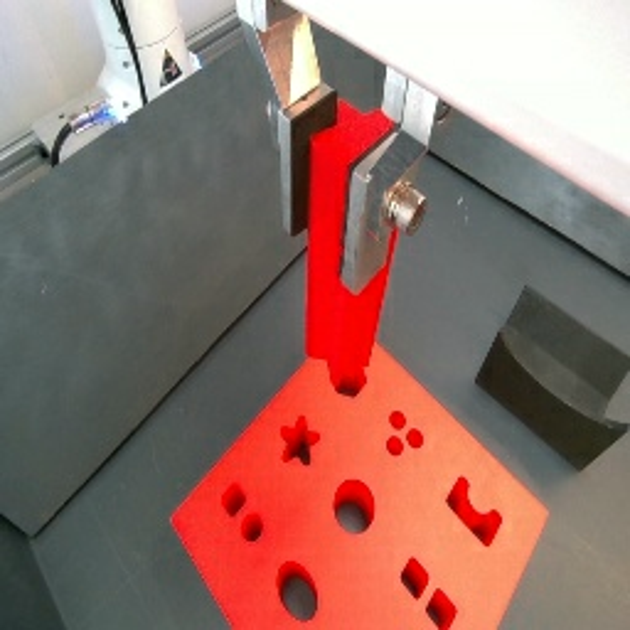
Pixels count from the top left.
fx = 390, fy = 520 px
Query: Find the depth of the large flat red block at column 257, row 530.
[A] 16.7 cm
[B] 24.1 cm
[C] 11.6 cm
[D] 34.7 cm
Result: D
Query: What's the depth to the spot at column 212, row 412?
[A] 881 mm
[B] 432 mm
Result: B
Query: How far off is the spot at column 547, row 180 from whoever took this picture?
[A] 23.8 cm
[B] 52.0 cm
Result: B
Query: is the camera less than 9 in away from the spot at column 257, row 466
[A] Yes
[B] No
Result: B
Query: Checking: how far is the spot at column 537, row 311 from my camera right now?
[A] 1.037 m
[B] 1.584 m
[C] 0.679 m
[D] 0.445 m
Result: D
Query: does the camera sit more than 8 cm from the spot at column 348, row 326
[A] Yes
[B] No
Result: A
